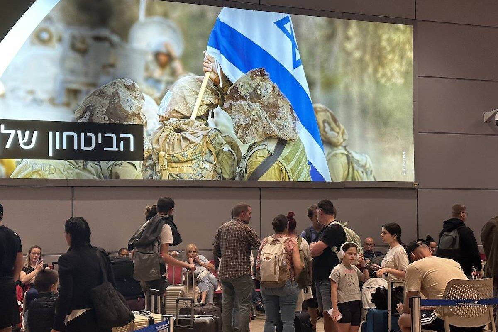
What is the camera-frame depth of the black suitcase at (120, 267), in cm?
756.2
